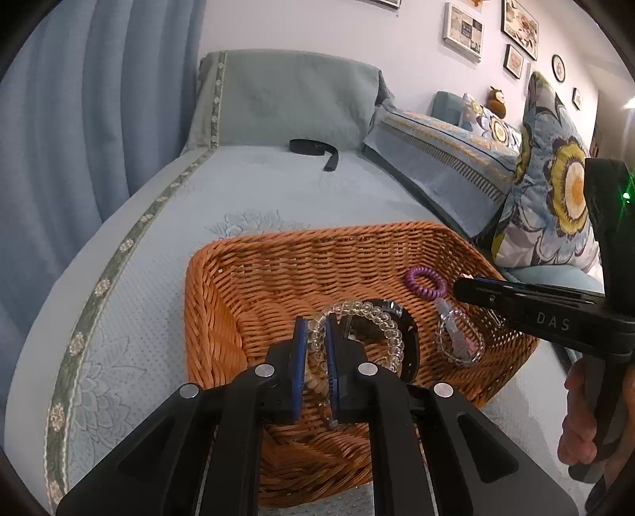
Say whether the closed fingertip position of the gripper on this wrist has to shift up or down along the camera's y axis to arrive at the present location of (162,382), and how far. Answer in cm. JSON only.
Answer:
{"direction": "down", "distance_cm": 6.0}

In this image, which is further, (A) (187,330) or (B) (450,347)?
(B) (450,347)

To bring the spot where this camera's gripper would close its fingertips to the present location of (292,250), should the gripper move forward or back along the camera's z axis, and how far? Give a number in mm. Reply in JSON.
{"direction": "forward", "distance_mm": 85}

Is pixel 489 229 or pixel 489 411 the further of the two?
pixel 489 229

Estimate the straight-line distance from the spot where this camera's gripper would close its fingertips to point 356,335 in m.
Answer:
0.043

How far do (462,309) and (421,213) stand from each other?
0.318m

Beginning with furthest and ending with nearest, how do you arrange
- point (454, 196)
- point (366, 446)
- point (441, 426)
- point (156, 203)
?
point (454, 196)
point (156, 203)
point (366, 446)
point (441, 426)

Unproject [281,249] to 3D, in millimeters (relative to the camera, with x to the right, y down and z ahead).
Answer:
(-31, -11, 210)

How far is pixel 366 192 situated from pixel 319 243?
0.353 m

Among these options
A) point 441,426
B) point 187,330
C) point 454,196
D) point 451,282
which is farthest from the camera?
point 454,196

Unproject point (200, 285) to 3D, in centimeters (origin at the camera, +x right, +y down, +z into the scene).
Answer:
(-7.9, 1.6, 15.1)

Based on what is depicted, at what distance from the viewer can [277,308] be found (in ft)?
0.699

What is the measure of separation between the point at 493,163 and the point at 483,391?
19.64 inches

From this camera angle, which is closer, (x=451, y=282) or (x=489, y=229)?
(x=451, y=282)

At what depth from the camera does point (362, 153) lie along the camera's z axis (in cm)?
94.9

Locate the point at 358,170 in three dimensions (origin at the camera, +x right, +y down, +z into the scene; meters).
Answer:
(0.122, -0.273, 0.685)

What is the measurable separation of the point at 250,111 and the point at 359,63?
0.528 m

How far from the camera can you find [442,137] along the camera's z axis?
1.815 feet

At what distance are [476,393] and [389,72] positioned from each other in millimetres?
1342

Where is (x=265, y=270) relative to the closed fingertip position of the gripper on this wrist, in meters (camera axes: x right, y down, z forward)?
(-0.045, -0.027, 0.083)

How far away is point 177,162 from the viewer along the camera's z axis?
647 millimetres

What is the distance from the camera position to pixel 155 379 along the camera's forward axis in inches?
5.81

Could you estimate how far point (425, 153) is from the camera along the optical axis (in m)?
0.602

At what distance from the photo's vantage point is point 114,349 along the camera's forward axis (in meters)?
0.156

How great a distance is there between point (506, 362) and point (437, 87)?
1442 millimetres

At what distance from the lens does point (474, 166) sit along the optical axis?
1.441 ft

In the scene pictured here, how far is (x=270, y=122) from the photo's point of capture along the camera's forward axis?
0.842 meters
